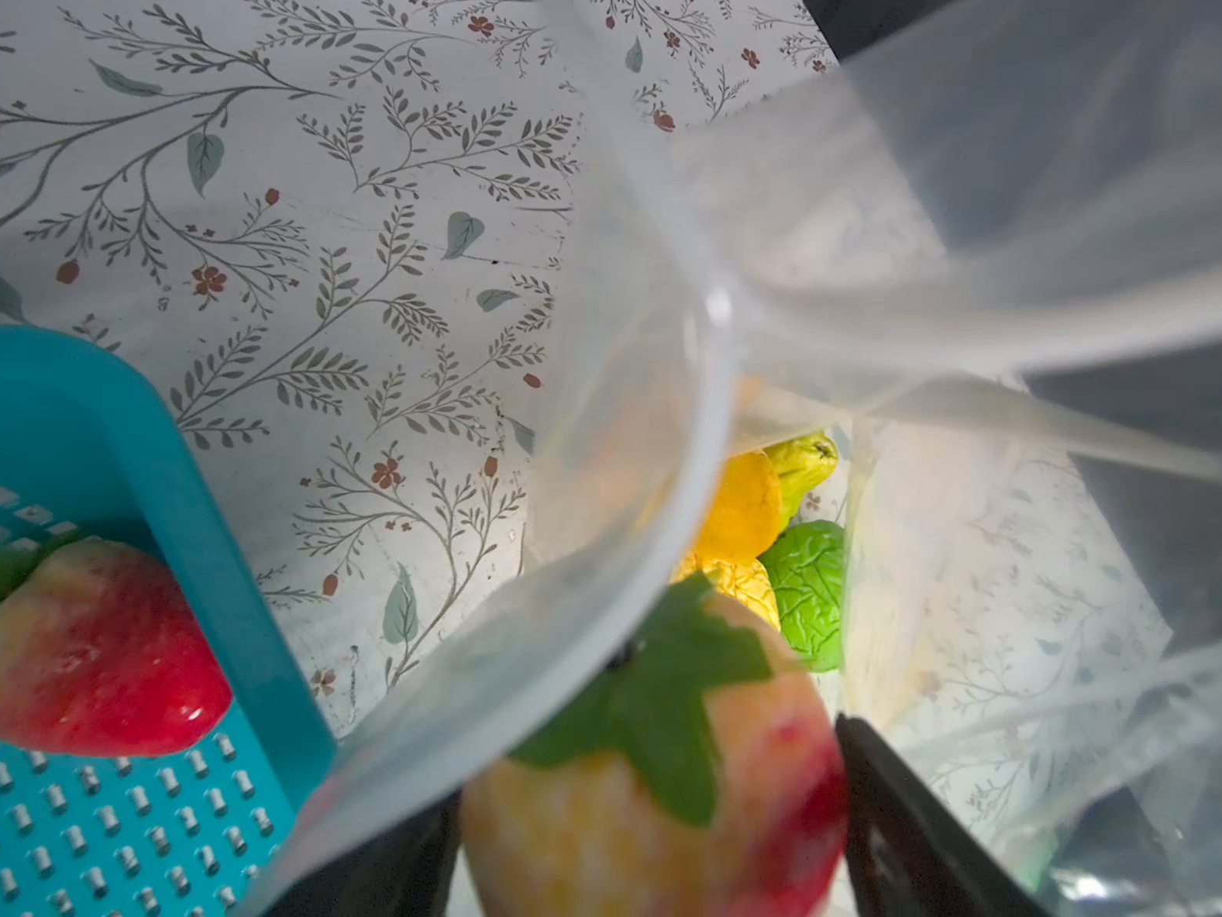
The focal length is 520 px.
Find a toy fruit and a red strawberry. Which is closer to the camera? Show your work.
Toy fruit: at (672, 798), depth ≈ 7.1 cm
Red strawberry: at (83, 670), depth ≈ 16.0 cm
Comparison: 7.1 < 16.0
Closer to the camera: toy fruit
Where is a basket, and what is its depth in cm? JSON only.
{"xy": [46, 449], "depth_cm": 14.4}
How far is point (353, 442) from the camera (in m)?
0.247
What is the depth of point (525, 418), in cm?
28.2
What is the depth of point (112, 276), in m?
0.228
